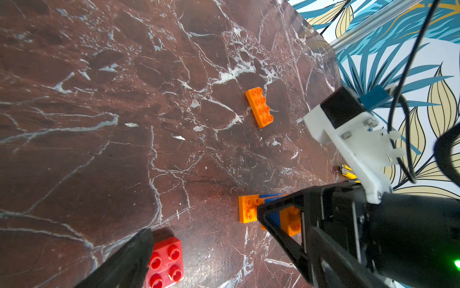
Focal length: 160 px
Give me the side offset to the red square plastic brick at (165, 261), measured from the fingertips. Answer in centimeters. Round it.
Left: 6 cm
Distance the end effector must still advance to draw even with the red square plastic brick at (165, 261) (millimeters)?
20 mm
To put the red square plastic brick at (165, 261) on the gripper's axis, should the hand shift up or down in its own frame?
Down
